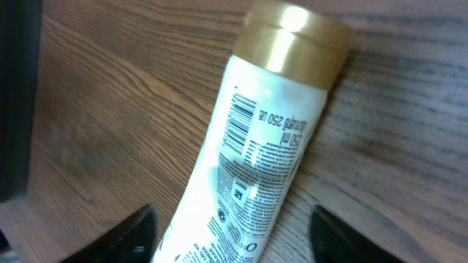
What's the straight-line gap from fingertip to the barcode label seen at (243, 105)? -> About 46 millimeters.
